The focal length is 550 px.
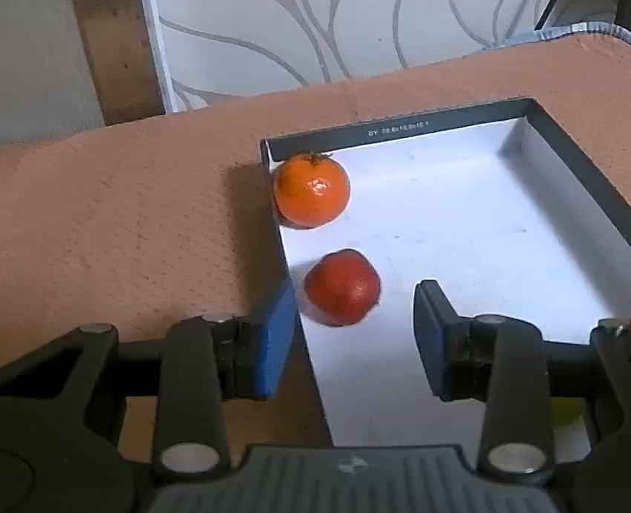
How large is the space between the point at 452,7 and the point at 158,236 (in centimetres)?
38.0

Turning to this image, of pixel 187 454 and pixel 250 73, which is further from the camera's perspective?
pixel 250 73

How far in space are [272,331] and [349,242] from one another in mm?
186

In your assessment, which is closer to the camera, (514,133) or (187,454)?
(187,454)

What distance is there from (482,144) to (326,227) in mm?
116

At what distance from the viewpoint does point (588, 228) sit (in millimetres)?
279

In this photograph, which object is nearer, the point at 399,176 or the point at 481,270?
the point at 481,270

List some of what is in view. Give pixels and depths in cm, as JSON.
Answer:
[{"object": "orange", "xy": [312, 190], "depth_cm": 29.2}, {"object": "small red fruit", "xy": [342, 286], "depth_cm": 25.0}]

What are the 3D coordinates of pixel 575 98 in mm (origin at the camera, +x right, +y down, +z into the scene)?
(211, -123, 401)

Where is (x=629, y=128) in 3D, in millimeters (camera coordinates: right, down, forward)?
(242, -92, 369)

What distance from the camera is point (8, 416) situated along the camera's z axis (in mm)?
70

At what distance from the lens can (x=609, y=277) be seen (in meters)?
0.26

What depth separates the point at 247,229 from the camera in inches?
12.38

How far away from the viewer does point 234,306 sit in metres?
0.28

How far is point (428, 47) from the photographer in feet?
1.75

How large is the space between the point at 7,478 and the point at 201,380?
35 mm

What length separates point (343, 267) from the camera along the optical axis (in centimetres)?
25.3

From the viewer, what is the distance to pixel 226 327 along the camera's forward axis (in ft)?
0.37
